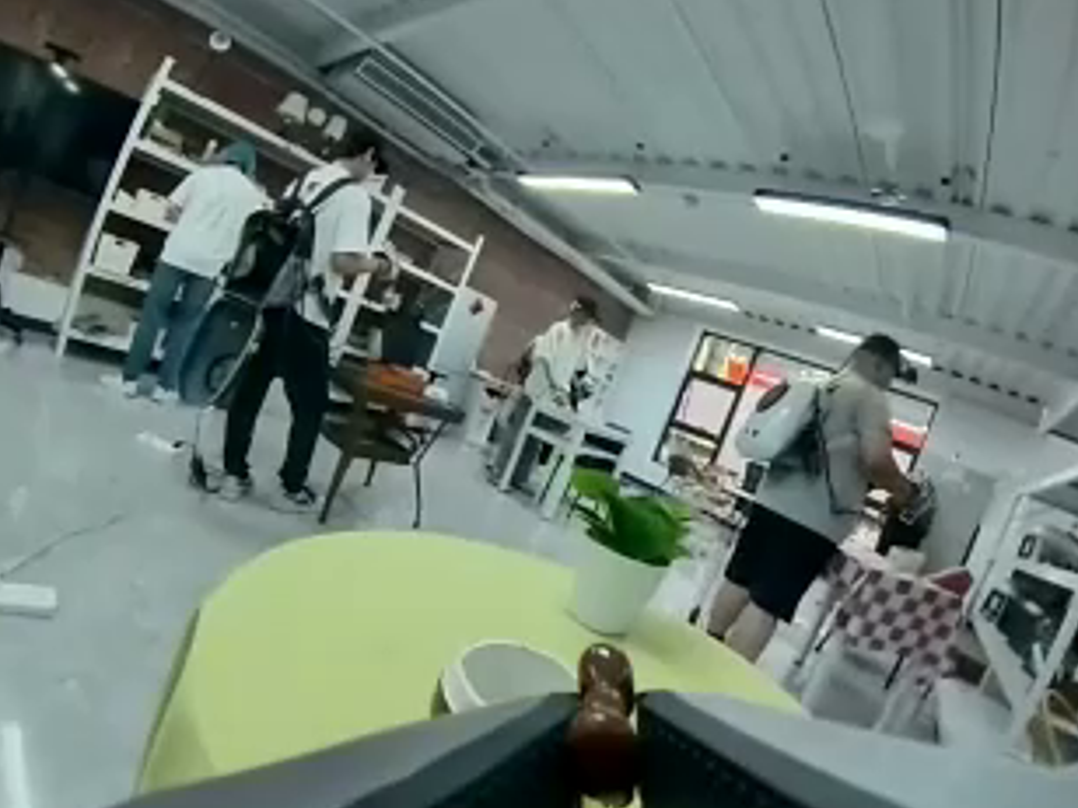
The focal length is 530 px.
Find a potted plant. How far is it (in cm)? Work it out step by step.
Location: (635, 533)
Opposite edges: (626, 631), (630, 495)
Apparent size = sqrt((630 - 626)^2 + (631 - 495)^2) = 136 px
Physical size: about 14.9 cm
Distance = focal length * physical size / apparent size = 530 * 14.9 / 136 = 58.1 cm
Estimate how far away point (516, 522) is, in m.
3.193
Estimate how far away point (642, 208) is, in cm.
434.7
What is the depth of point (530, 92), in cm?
328.7
